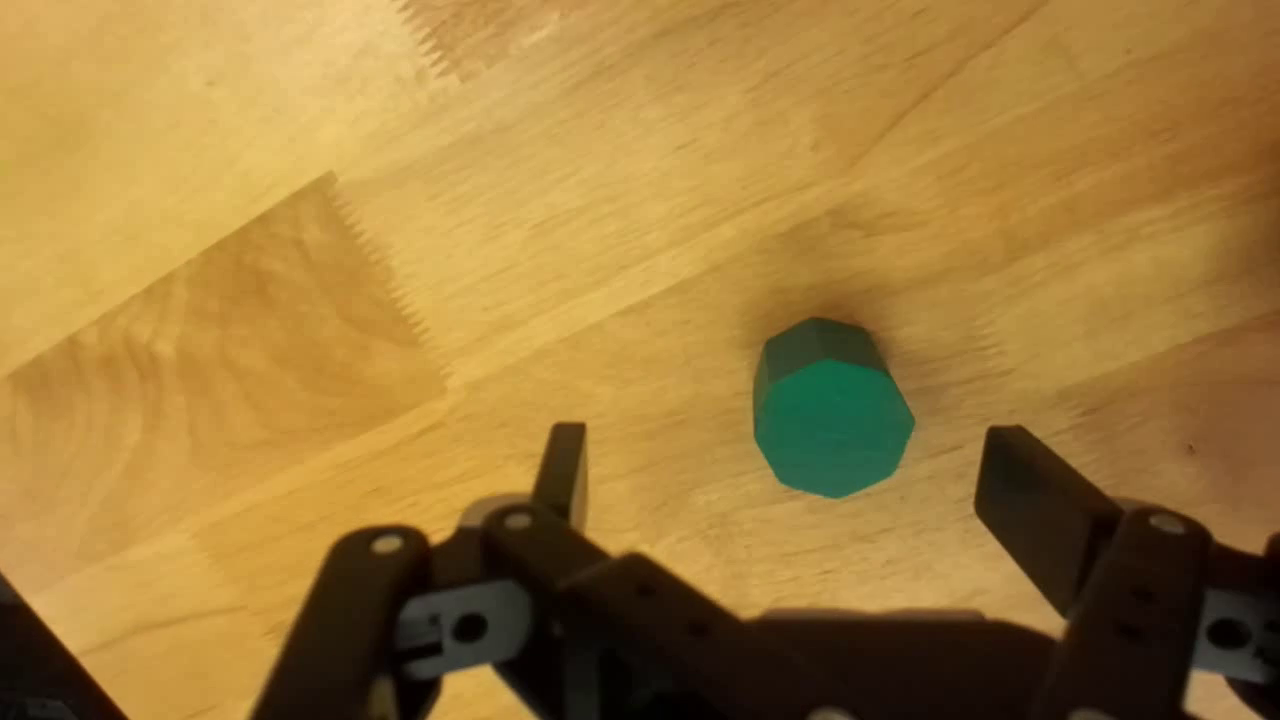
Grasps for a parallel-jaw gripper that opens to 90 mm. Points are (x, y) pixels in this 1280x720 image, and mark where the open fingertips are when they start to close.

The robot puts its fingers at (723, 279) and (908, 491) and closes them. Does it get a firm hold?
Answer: Yes

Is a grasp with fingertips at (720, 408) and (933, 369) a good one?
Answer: Yes

